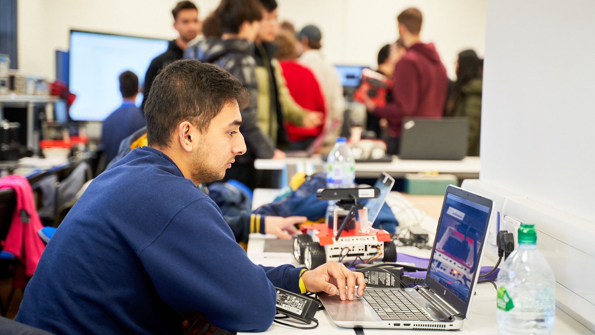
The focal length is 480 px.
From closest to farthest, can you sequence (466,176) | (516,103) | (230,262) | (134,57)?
(230,262) → (516,103) → (466,176) → (134,57)

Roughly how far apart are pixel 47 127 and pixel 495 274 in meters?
4.07

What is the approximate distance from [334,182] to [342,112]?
211 cm

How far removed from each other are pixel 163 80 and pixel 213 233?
0.41 m

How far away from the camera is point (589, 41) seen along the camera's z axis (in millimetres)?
1110

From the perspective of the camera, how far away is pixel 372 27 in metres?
7.33

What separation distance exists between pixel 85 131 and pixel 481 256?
476 cm

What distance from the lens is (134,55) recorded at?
5301 mm

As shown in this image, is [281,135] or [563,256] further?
[281,135]

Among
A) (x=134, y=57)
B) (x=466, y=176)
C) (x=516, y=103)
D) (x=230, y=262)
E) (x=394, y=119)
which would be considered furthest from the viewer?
(x=134, y=57)

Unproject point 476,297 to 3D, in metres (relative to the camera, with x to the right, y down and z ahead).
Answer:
(0.48, 0.35, 1.27)

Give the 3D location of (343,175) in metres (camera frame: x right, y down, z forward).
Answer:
(0.24, 0.04, 2.49)

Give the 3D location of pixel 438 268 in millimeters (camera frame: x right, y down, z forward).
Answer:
(359, 257, 1212)

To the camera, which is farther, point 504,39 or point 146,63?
point 146,63

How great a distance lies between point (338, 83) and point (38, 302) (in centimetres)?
342

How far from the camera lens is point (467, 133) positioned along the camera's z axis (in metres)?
3.31

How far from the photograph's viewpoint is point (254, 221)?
6.19 feet

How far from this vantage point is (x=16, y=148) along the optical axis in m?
3.37

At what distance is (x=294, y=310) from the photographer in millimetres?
1122

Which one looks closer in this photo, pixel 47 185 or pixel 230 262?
pixel 230 262

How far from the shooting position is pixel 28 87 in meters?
4.00

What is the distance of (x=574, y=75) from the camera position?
117 centimetres

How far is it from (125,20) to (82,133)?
2083 millimetres
